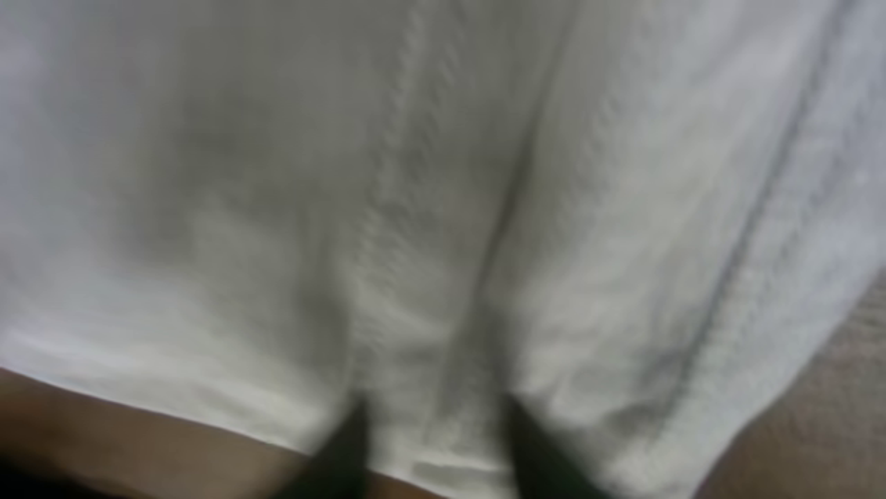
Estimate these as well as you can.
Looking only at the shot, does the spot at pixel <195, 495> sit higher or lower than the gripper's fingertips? The spot at pixel <195, 495> is lower in the shot.
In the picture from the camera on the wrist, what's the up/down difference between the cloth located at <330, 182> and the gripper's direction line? The TCP, moving up or down in the tool frame to center on the cloth located at <330, 182>, needs to go 4.8 centimeters up.
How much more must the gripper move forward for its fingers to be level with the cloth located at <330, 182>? To be level with the cloth located at <330, 182>, the gripper must still advance 0.6 centimeters.
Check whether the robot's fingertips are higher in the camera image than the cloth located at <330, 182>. No.
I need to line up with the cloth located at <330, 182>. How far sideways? The lateral shift required before the jaws line up with the cloth located at <330, 182> is 1.9 centimeters left.
